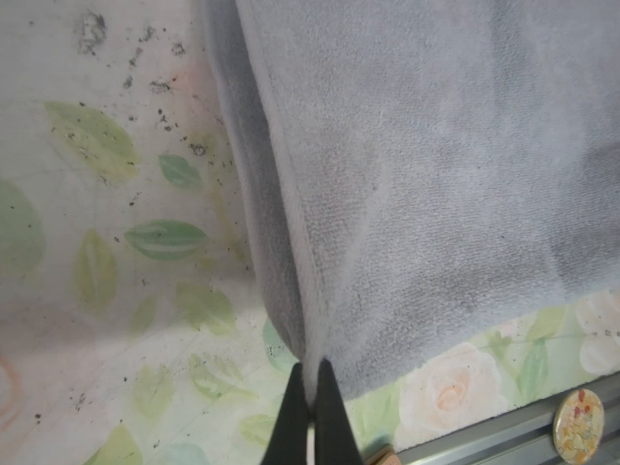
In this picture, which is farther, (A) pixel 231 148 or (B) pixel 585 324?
(B) pixel 585 324

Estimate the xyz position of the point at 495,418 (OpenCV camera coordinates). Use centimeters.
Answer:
(14.2, 13.2, 21.8)

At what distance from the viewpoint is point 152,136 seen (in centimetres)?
13.7

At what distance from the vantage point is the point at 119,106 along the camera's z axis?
13.2 centimetres

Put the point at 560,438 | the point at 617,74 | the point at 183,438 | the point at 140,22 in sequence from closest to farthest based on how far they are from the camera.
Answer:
the point at 140,22, the point at 183,438, the point at 617,74, the point at 560,438

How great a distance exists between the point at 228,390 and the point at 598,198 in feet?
0.853

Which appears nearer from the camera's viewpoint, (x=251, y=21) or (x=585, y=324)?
(x=251, y=21)

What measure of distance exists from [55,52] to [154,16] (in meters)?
0.046

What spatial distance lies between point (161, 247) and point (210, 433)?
0.330ft

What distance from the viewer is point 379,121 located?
0.445 ft

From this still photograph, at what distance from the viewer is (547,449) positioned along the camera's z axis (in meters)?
0.236

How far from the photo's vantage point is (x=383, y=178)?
0.445ft

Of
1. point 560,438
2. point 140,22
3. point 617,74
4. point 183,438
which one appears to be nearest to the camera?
point 140,22

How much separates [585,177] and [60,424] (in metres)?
0.324

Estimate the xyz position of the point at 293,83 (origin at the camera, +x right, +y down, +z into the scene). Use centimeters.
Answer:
(-0.9, -7.1, 13.8)

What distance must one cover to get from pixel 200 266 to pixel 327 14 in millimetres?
136

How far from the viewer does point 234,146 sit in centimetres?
13.9

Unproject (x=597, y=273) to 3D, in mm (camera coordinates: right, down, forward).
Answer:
(185, 24, 179)

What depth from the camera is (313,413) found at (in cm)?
7.5

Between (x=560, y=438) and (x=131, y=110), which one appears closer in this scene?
(x=131, y=110)

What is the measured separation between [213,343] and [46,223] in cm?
9.5

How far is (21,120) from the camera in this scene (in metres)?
0.123

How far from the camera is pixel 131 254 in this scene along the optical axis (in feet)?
0.460
